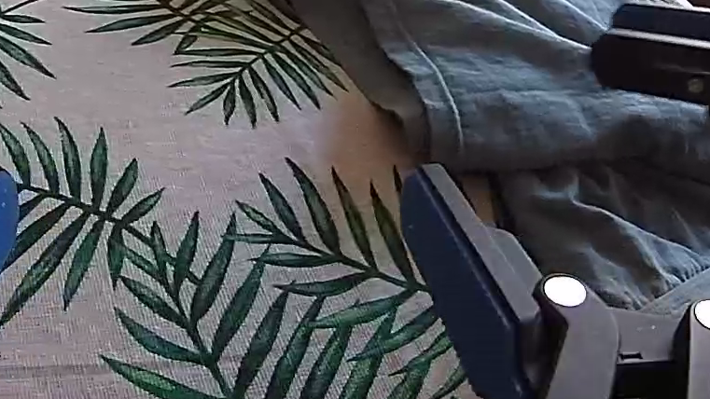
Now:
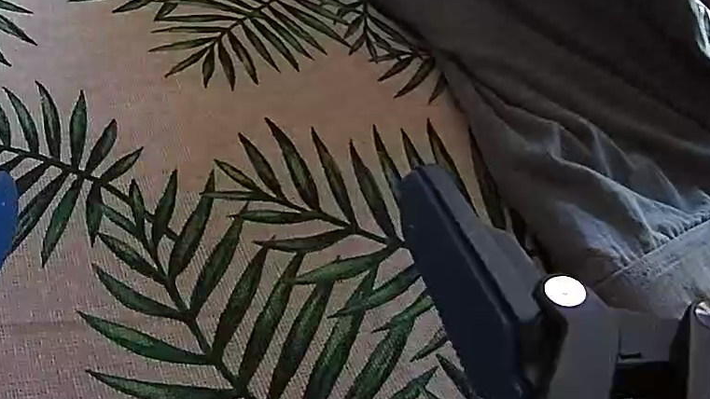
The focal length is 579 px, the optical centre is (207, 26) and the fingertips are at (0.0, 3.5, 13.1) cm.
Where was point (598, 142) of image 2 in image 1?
[615, 184]
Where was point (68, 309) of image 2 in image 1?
[89, 352]
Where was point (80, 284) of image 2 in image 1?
[102, 328]
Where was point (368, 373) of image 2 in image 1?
out of view
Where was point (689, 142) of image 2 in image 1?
[706, 183]
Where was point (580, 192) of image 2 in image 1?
[597, 235]
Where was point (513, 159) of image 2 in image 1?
[533, 204]
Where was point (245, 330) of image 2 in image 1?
[266, 374]
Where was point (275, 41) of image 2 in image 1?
[296, 77]
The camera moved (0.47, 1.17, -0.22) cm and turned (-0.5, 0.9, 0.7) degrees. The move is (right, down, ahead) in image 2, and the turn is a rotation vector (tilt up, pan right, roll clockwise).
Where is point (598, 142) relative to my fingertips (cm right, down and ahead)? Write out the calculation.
Same point in image 1: (615, 184)
Lens distortion: too large to triangulate
Estimated depth ≈ 17.3 cm
Right of the camera ≈ 14.3 cm
Down from the camera ≈ 4.3 cm
From the fingertips = (right, down, depth) - fingertips = (14.3, 4.3, 17.3) - (0.0, 3.5, 13.1) = (14.3, 0.8, 4.2) cm
Between the fingers? no
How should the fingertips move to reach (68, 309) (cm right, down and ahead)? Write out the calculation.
Same point in image 1: (89, 352)
Lens distortion: too large to triangulate
Estimated depth ≈ 14.1 cm
Right of the camera ≈ -3.8 cm
Down from the camera ≈ 7.7 cm
From the fingertips = (right, down, depth) - fingertips = (-3.8, 7.7, 14.1) - (0.0, 3.5, 13.1) = (-3.8, 4.2, 1.0) cm
Between the fingers? no
